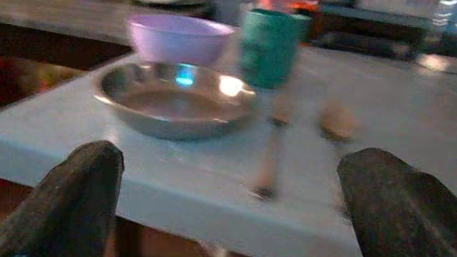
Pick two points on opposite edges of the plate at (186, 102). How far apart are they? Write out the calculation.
True size ≈ 14.8 cm
Edges: (95, 98), (253, 105)
Size in pixels = √((253 - 95)² + (105 - 98)²) = 158 px
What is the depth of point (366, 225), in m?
0.084
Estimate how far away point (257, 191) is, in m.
0.249
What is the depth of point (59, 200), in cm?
6.8
